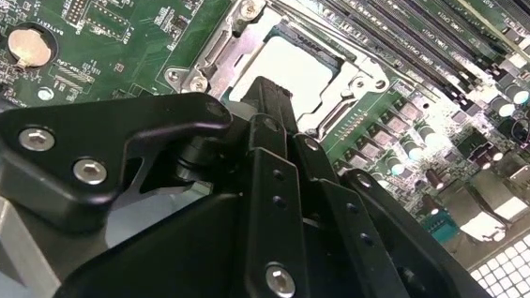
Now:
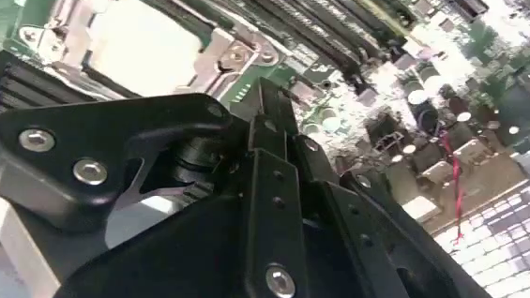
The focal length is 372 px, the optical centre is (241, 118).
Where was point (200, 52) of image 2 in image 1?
[329, 82]
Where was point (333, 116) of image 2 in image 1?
[433, 132]
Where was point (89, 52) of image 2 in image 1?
[230, 87]
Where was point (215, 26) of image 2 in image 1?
[344, 60]
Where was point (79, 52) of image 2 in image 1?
[221, 88]
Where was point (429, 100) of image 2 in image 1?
[510, 113]
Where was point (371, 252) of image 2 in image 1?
on the gripper
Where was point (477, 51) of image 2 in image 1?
out of view
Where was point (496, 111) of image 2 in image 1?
out of view
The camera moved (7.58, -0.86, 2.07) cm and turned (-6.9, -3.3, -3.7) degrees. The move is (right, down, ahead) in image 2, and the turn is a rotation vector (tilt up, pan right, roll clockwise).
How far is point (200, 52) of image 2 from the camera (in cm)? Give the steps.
Match in image 1: (329, 82)
Lens distortion: small
With the camera's turn undone = (329, 82) rotated by (6.9, 3.3, 3.7) degrees = (358, 42)
Parallax in x = 358 - 200 = 158 px
Pixels from centre = 358 - 241 = 117 px
Depth = (focal length · move right - pixels from centre · move ahead) / parallax = (372 · 7.58 - 117 · 2.07) / 158 = (2819.76 - 242.19) / 158 = 2577.57 / 158 = 16.3 cm
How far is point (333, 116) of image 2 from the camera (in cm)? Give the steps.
Match in image 1: (433, 132)
Lens distortion: small
With the camera's turn undone = (433, 132) rotated by (6.9, 3.3, 3.7) degrees = (461, 100)
Parallax in x = 461 - 333 = 128 px
Pixels from centre = 461 - 241 = 220 px
Depth = (focal length · move right - pixels from centre · move ahead) / parallax = (372 · 7.58 - 220 · 2.07) / 128 = (2819.76 - 455.4) / 128 = 2364.36 / 128 = 18.5 cm
